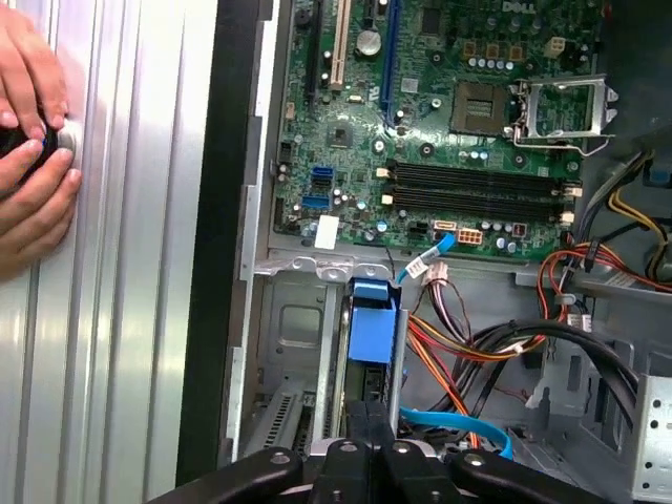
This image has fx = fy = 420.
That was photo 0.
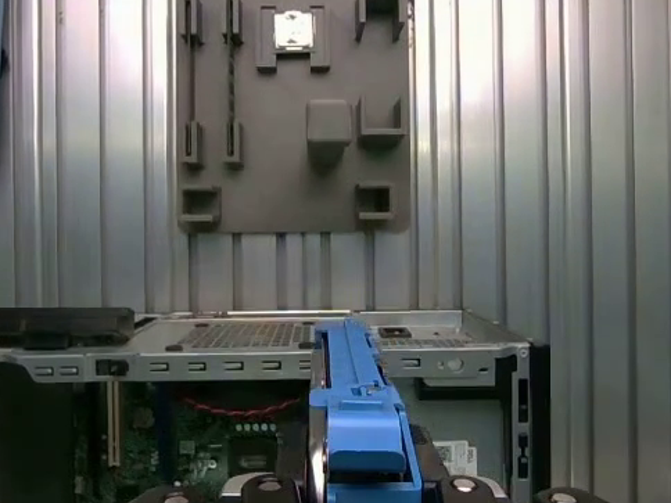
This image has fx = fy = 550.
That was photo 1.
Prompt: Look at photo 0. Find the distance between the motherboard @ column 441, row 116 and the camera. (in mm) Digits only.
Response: 337

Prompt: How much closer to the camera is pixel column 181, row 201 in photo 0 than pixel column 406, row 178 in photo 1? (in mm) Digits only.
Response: 128

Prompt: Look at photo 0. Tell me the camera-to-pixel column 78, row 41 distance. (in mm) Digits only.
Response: 362

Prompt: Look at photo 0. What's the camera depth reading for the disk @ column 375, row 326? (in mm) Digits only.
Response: 204

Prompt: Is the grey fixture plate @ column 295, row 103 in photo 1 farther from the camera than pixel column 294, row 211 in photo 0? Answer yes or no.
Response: Yes.

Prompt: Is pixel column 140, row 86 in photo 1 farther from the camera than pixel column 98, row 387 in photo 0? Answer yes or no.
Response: Yes.

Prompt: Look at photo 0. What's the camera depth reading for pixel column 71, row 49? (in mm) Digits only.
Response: 363

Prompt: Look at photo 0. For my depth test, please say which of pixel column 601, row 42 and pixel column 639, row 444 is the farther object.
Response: pixel column 601, row 42

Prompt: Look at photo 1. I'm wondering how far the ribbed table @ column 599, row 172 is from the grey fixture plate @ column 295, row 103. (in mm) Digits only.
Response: 284

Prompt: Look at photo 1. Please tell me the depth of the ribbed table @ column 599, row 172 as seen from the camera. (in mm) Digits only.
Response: 503

